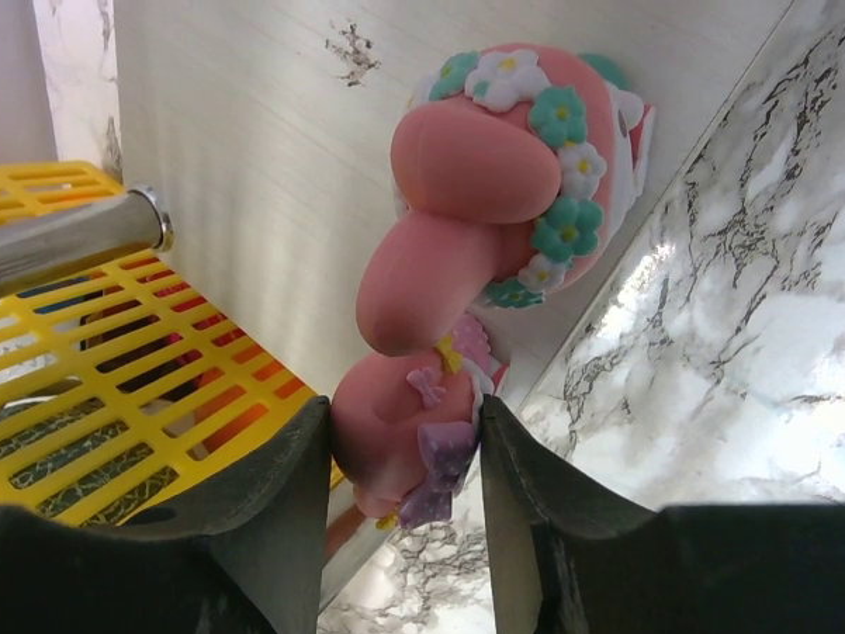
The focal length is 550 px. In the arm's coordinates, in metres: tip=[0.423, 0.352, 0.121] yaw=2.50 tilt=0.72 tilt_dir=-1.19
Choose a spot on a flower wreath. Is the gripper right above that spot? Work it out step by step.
Flower wreath: at (499, 80)
Where the gripper would land: (410, 413)
Offset right in the picture ≈ 0.032 m
Offset up in the picture ≈ 0.085 m
Picture right, in the arm's axes = (cos(yaw), sin(yaw)) = (cos(2.50), sin(2.50)) = (-0.801, 0.598)
Picture up, in the arm's axes = (-sin(yaw), cos(yaw)) = (-0.598, -0.801)
Move = offset right × picture right + offset up × picture up = 0.032 × (-0.801, 0.598) + 0.085 × (-0.598, -0.801) = (-0.076, -0.049) m
Goal = tip + move = (0.423, 0.352) + (-0.076, -0.049) = (0.347, 0.303) m
Length of the move = √((-0.076)² + (-0.049)²) = 0.090 m
Lined up (within 0.02 m)? 0.090 ≥ 0.02, so no
